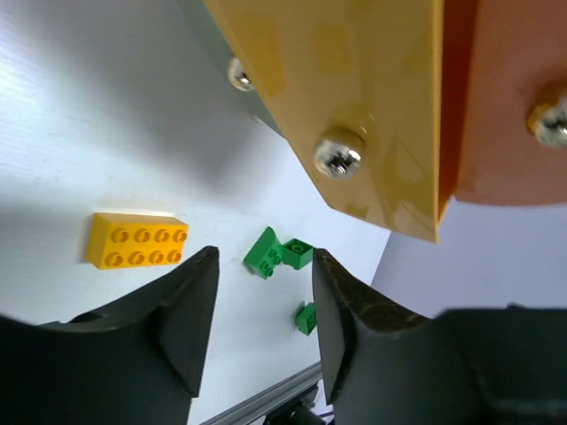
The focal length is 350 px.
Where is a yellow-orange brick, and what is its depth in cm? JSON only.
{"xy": [125, 241], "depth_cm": 21.8}
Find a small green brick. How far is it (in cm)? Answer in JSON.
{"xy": [262, 258], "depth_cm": 36.4}
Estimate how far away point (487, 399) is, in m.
0.031
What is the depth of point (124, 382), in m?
0.062
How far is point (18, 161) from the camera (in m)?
0.176
